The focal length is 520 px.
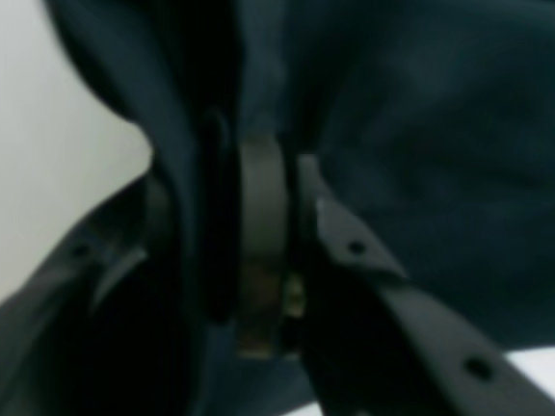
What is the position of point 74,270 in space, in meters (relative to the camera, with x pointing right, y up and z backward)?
(-0.033, -0.010, -0.082)

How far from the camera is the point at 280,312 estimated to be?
0.098 metres

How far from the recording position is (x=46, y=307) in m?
0.072

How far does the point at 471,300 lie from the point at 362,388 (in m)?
0.102

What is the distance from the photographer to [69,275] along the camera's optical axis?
0.264 ft

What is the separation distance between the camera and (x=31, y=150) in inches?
6.39

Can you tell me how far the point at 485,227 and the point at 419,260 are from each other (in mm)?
24

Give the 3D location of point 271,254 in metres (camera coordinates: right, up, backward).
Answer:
(-0.001, -0.008, -0.093)

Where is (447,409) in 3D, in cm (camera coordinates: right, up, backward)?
(1.8, -2.2, -5.9)

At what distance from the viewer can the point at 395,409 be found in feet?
0.230

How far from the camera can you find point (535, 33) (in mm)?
160

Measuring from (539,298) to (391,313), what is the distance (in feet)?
0.411

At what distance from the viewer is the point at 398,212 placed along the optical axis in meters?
0.159

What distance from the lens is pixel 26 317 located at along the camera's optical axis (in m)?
0.070

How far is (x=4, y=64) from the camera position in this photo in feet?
0.516
